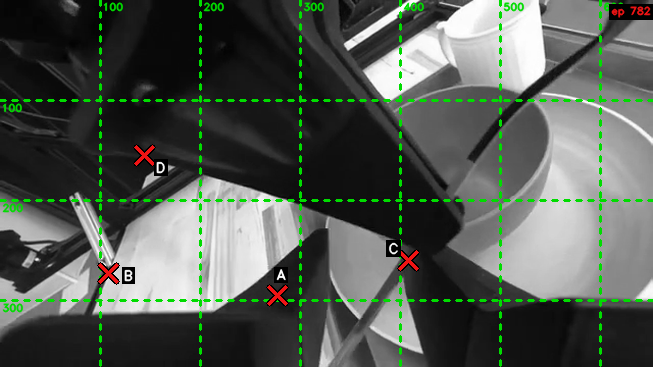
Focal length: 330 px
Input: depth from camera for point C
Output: 9.1 cm
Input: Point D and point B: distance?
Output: 64.0 cm
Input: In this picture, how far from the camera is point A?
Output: 6.3 cm
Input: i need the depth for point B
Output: 57.6 cm
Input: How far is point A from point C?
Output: 4.2 cm
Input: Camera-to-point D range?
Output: 6.8 cm
